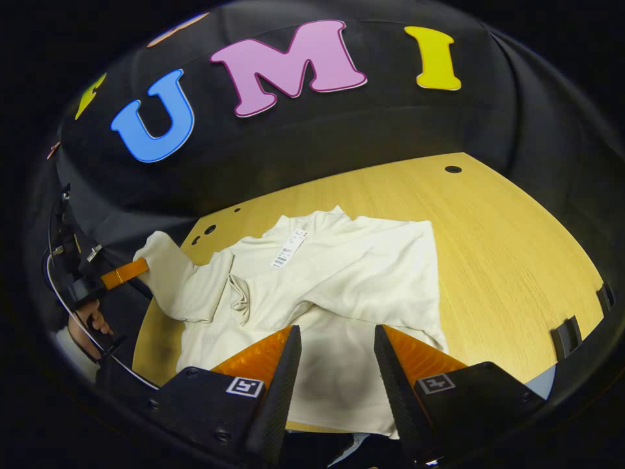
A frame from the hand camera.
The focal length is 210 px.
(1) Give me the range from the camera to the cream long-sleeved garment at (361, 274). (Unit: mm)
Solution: Depth: 310 millimeters.
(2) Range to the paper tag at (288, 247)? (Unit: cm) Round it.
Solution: It's about 47 centimeters away.
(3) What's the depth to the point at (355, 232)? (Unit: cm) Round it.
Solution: Estimated at 43 centimeters.
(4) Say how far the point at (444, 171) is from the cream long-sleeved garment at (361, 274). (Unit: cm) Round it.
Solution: They're about 50 centimeters apart.
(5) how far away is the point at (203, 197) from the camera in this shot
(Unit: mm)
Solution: Estimated at 696 millimeters.
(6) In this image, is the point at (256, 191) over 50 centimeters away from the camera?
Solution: Yes.
